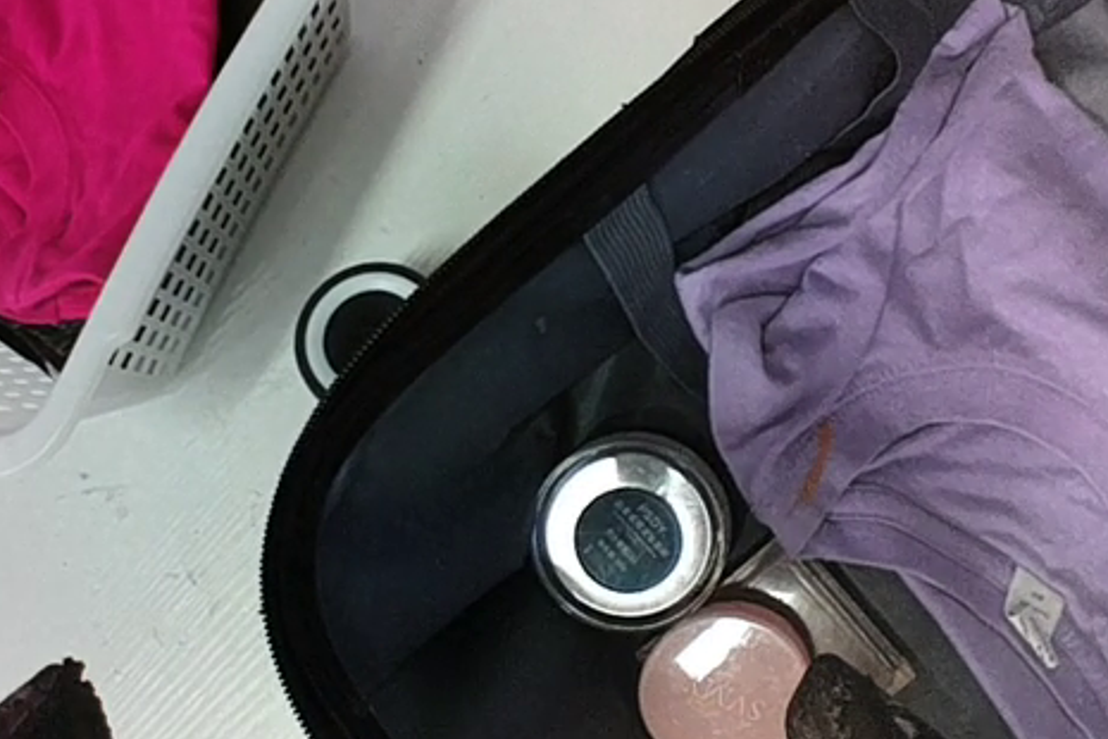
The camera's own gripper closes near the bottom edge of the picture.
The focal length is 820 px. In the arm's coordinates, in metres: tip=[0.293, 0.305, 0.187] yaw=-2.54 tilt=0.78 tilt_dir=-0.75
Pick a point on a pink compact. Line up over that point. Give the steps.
Pink compact: pixel (723, 675)
Spot straight below the gripper: (552, 622)
Offset right in the image ≈ 0.052 m
Offset up in the image ≈ -0.020 m
Image right, in the arm's axes = (cos(yaw), sin(yaw)) = (cos(-2.54), sin(-2.54)) = (-0.824, -0.566)
Image up, in the arm's axes = (-sin(yaw), cos(yaw)) = (0.566, -0.824)
Move = offset right · image right + offset up · image up = 0.052 · (-0.824, -0.566) + (-0.020) · (0.566, -0.824) = (-0.054, -0.013) m
Target = tip + move = (0.293, 0.305) + (-0.054, -0.013) = (0.239, 0.292) m
Length of the move = √((-0.054)² + (-0.013)²) = 0.056 m
Lined up already (within 0.02 m)? 0.056 ≥ 0.02, so no
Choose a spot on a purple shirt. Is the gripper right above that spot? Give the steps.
Purple shirt: pixel (961, 339)
Spot straight below the gripper: (552, 622)
Offset right in the image ≈ 0.143 m
Offset up in the image ≈ 0.080 m
Image right, in the arm's axes = (cos(yaw), sin(yaw)) = (cos(-2.54), sin(-2.54)) = (-0.824, -0.566)
Image up, in the arm's axes = (-sin(yaw), cos(yaw)) = (0.566, -0.824)
Move = offset right · image right + offset up · image up = 0.143 · (-0.824, -0.566) + 0.080 · (0.566, -0.824) = (-0.073, -0.147) m
Target = tip + move = (0.293, 0.305) + (-0.073, -0.147) = (0.220, 0.158) m
Length of the move = √((-0.073)² + (-0.147)²) = 0.164 m
Lined up (within 0.02 m)? 0.164 ≥ 0.02, so no
